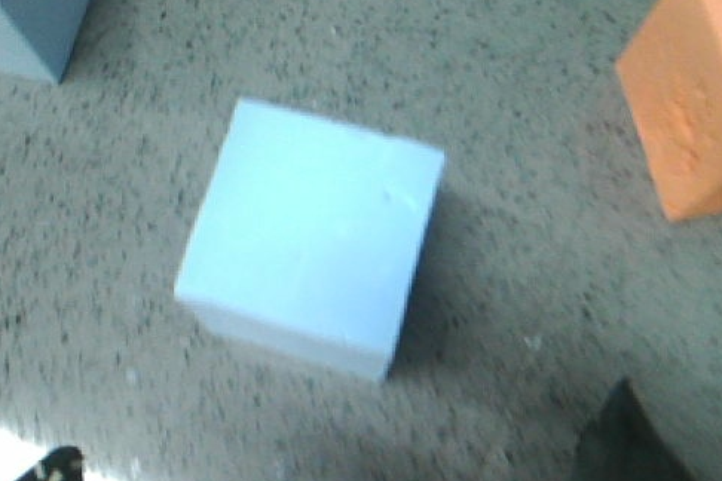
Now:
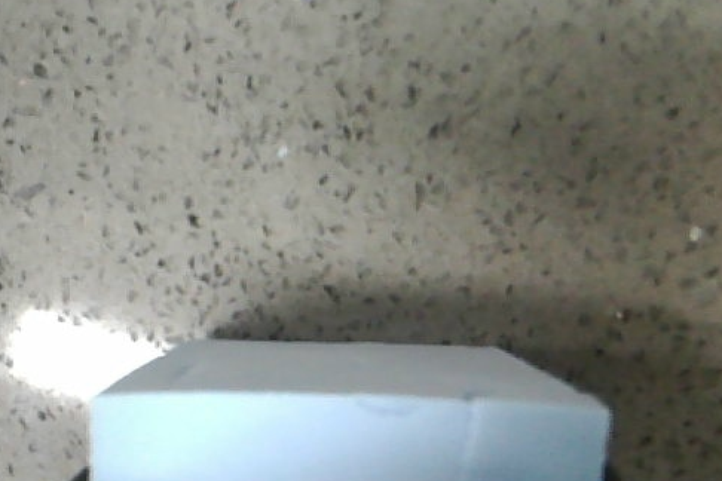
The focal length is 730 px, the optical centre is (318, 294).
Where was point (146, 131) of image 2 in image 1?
[242, 86]
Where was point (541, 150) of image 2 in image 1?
[451, 125]
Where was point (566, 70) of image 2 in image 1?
[467, 89]
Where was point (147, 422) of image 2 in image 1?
[260, 130]
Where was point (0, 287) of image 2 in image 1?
[142, 153]
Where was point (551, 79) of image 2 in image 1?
[459, 92]
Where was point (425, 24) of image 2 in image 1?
[398, 57]
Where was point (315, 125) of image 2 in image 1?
[334, 96]
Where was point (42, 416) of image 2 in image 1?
[151, 226]
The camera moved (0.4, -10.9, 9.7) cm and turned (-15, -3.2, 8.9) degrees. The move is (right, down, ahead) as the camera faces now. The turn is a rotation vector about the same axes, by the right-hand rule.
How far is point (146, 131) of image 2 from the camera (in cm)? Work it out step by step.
In image 1: (242, 86)
Lens distortion: small
With the camera's turn undone = (242, 86) rotated by (15, 3.2, -8.9) degrees = (226, -127)
Disparity in y = -127 - 131 = -258 px
Pixels from centre = -127 - 294 = -421 px
Depth = (focal length · move down - pixels from centre · move ahead) / disparity = (730 · (-10.9) - (-421) · 9.7) / (-258) = (-7957 - (-4083.7)) / (-258) = -3873.3 / (-258) = 15.0 cm
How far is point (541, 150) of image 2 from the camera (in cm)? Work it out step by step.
In image 1: (451, 125)
Lens distortion: small
With the camera's turn undone = (451, 125) rotated by (15, 3.2, -8.9) degrees = (463, -123)
Disparity in y = -123 - 150 = -273 px
Pixels from centre = -123 - 294 = -417 px
Depth = (focal length · move down - pixels from centre · move ahead) / disparity = (730 · (-10.9) - (-417) · 9.7) / (-273) = (-7957 - (-4044.9)) / (-273) = -3912.1 / (-273) = 14.3 cm
